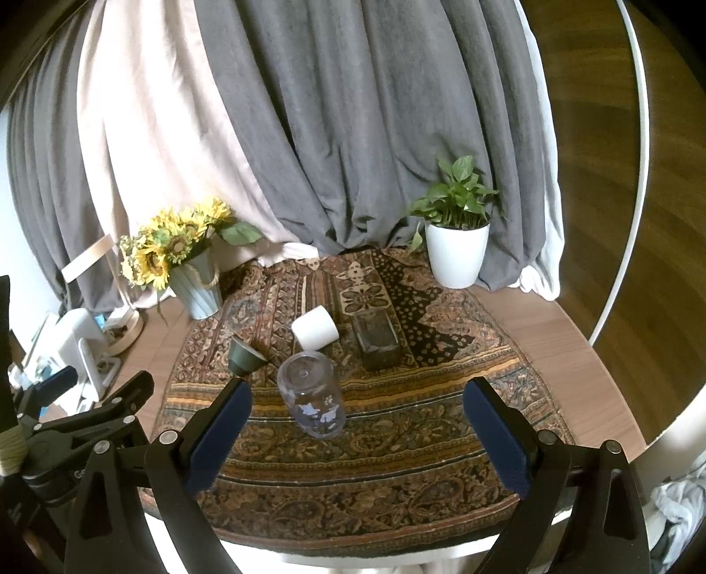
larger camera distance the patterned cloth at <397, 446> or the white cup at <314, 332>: The white cup.
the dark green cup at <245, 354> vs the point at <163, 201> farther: The point at <163, 201>.
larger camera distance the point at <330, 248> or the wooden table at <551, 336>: The point at <330, 248>.
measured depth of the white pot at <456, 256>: 52 cm.
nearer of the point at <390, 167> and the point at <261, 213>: The point at <390, 167>.
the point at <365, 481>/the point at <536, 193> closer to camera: The point at <365, 481>.
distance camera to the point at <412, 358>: 44 cm.
